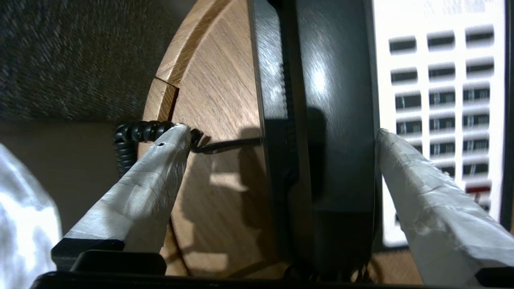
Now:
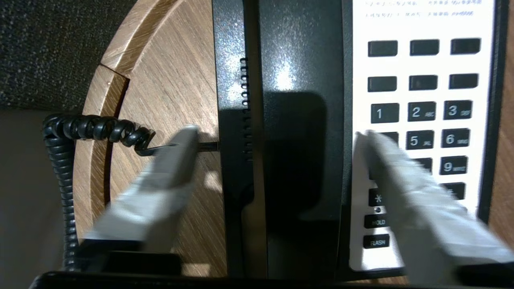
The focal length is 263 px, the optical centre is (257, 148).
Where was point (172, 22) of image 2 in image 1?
[212, 36]
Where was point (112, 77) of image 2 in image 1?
[165, 88]
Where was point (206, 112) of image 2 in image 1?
[246, 113]
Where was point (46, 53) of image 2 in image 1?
[96, 72]
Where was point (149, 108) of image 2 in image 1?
[197, 112]
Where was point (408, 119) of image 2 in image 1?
[430, 107]
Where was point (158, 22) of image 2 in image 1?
[200, 38]
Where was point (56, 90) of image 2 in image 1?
[104, 104]
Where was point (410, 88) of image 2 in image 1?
[428, 78]
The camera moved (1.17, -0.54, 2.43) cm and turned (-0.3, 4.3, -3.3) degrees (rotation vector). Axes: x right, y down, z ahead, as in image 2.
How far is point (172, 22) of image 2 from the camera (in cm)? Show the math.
In image 1: (212, 36)
Lens distortion: small
With the camera's turn undone = (212, 36) rotated by (0.3, -4.3, 3.3) degrees = (198, 30)
Disparity in x = 198 - 172 = 26 px
Pixels from centre = 198 - 257 = -59 px
Depth = (focal length * move right - pixels from centre * move ahead) / disparity = (263 * 1.17 - (-59) * 2.43) / 26 = (307.71 - (-143.37)) / 26 = 451.08 / 26 = 17.3 cm
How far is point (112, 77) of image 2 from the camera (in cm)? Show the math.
In image 1: (165, 88)
Lens distortion: small
With the camera's turn undone = (165, 88) rotated by (0.3, -4.3, 3.3) degrees = (146, 79)
Disparity in x = 146 - 112 = 34 px
Pixels from centre = 146 - 257 = -111 px
Depth = (focal length * move right - pixels from centre * move ahead) / disparity = (263 * 1.17 - (-111) * 2.43) / 34 = (307.71 - (-269.73)) / 34 = 577.44 / 34 = 17.0 cm
